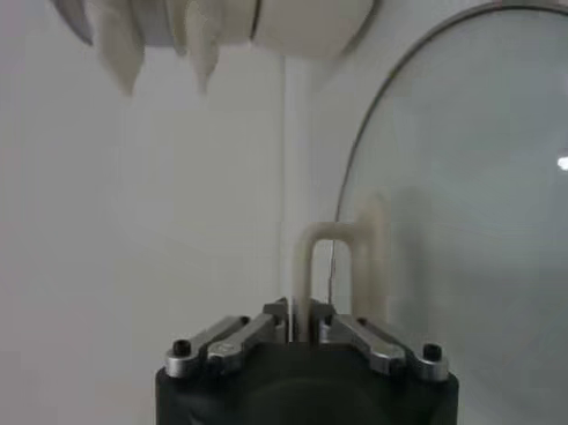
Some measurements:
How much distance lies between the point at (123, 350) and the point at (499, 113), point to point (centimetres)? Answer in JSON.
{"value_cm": 58.1}

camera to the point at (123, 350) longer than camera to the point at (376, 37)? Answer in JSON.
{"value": true}

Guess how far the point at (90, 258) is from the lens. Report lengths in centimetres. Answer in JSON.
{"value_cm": 56.9}

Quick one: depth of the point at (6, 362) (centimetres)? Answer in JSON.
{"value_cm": 54.6}

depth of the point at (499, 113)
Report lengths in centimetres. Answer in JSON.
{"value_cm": 17.1}

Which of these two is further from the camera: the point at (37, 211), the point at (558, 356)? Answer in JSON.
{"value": "point at (37, 211)"}

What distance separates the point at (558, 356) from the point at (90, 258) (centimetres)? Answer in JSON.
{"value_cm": 58.2}

